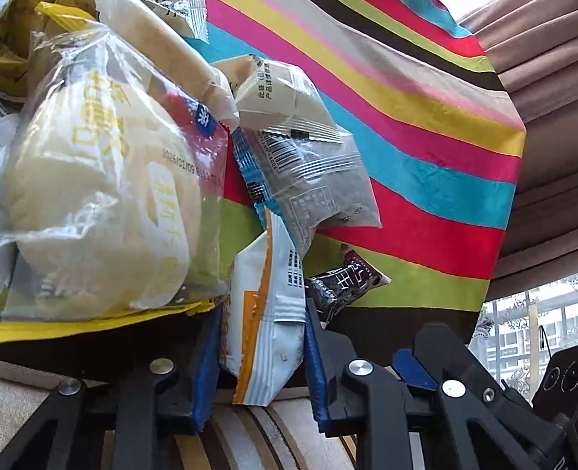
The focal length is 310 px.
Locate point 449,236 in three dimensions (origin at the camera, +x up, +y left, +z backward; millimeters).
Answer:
(-2, -203, -350)

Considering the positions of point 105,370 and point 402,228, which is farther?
point 402,228

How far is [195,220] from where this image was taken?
3.13 inches

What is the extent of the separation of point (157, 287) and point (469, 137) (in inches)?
16.66

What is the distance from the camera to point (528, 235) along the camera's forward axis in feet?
2.249

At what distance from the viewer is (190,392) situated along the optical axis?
0.068 metres

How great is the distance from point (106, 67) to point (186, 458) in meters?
0.128

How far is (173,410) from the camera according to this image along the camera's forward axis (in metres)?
0.062

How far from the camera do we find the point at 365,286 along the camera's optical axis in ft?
0.528

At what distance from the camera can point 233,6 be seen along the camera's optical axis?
20.2 centimetres

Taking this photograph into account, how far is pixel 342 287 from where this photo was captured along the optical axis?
14.8 cm

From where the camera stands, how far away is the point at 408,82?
1.131 feet

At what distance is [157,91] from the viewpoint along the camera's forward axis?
3.14 inches

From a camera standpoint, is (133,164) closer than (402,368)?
Yes

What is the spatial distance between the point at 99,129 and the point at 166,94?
0.113 ft

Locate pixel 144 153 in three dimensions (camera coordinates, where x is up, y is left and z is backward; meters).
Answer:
(0.020, 0.035, -0.067)

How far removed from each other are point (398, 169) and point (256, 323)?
0.898ft

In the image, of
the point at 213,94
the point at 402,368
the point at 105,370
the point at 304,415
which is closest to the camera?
the point at 105,370

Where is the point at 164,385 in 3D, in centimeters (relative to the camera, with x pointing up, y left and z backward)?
(-3.9, 3.2, -6.8)

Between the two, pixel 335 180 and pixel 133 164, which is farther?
pixel 335 180

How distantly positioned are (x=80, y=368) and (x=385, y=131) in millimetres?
336

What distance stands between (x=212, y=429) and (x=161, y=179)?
101 millimetres

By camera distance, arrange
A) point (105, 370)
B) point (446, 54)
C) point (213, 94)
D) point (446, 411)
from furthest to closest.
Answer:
point (446, 54) → point (213, 94) → point (105, 370) → point (446, 411)
